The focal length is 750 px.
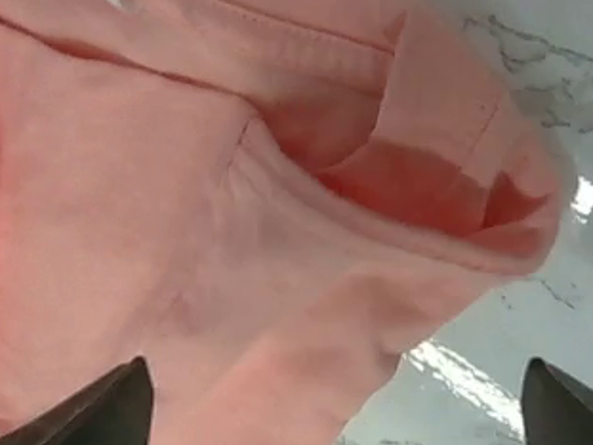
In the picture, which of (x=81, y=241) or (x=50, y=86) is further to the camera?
(x=81, y=241)

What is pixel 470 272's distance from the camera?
0.533 feet

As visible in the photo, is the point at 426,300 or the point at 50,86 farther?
the point at 50,86

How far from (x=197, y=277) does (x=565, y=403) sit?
122mm

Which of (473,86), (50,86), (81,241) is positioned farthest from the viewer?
(81,241)

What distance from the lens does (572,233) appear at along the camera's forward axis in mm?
163

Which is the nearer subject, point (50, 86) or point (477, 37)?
point (477, 37)

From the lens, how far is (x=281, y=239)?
186 millimetres

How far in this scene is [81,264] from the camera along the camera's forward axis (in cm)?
24.1

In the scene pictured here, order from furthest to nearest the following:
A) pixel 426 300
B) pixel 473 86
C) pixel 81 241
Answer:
pixel 81 241 > pixel 426 300 > pixel 473 86

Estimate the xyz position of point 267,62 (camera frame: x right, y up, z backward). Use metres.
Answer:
(-0.006, 0.037, -0.177)

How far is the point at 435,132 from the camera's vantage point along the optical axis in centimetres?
15.6

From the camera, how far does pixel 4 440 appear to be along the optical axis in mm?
104

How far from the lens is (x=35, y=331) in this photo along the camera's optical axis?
27.0 cm

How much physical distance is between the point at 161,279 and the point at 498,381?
10.2 cm

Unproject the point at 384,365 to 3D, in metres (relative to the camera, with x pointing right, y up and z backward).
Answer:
(0.024, -0.040, -0.203)

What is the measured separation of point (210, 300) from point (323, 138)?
0.063 metres

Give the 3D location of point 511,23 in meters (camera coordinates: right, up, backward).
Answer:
(0.044, 0.040, -0.151)

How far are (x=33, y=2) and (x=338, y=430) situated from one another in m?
0.147

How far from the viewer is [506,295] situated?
17.9cm

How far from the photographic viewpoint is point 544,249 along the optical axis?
0.527 ft

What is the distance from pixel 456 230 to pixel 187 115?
0.249 ft

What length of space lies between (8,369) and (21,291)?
4.2 cm
